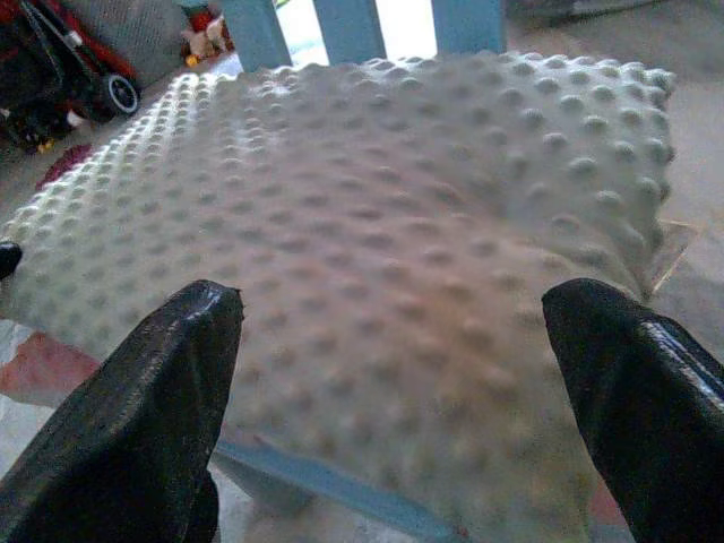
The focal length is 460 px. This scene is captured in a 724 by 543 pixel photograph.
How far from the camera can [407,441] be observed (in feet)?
0.45

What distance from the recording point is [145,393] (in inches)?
2.45

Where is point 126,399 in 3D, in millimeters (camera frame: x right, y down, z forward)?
(-32, 18, 61)

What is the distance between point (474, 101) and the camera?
220 millimetres

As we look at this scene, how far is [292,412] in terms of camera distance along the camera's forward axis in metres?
0.15

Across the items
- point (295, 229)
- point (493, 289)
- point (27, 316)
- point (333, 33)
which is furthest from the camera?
point (333, 33)

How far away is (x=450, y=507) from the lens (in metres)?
0.13

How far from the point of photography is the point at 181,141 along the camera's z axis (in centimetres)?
29.2

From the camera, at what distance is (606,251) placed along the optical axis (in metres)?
0.17

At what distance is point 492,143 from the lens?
201mm

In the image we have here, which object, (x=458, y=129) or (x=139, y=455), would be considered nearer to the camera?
(x=139, y=455)

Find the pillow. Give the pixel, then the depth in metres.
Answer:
(384, 226), 0.186 metres

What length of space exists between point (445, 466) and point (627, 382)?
0.07 m

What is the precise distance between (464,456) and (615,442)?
60mm

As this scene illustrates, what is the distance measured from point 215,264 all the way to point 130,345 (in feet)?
0.44

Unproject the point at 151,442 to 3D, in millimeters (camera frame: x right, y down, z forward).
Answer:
(-29, 24, 62)

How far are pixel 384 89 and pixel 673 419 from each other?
22.0cm

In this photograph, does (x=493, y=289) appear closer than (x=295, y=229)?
Yes
